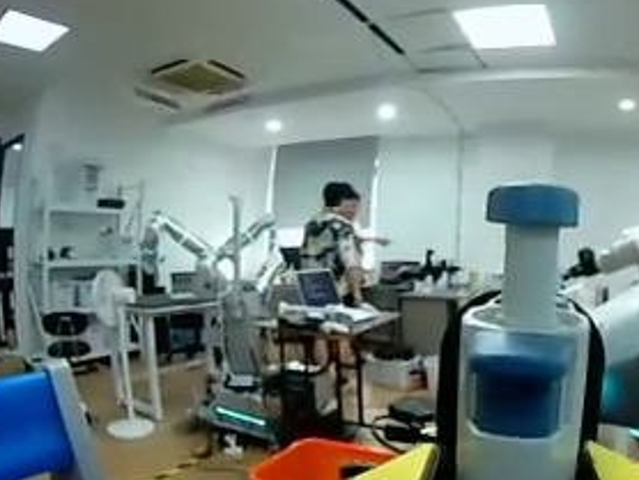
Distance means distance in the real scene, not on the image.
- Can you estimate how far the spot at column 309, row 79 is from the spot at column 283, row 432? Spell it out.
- Three hundred four centimetres
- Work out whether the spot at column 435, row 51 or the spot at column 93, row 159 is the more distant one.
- The spot at column 93, row 159
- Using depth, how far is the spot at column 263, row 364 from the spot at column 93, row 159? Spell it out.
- Two hundred ninety-three centimetres
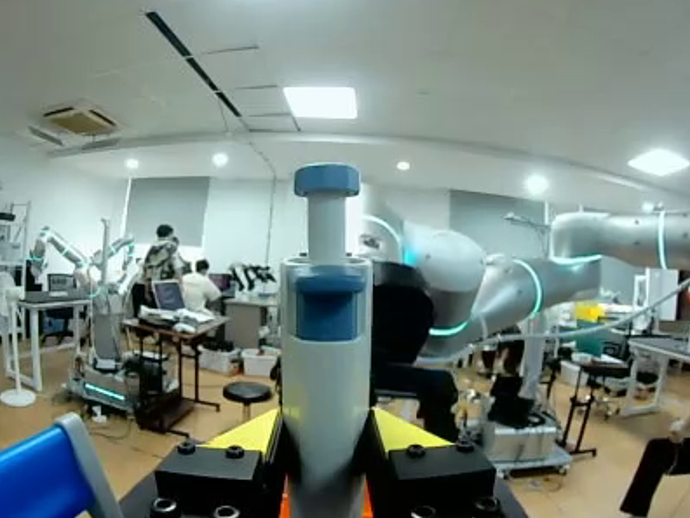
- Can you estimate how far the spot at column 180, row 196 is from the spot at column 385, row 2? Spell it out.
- Four hundred forty-nine centimetres
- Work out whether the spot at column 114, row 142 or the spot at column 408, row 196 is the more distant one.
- The spot at column 408, row 196
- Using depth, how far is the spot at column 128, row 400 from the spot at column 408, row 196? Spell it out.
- Four hundred fifty-one centimetres
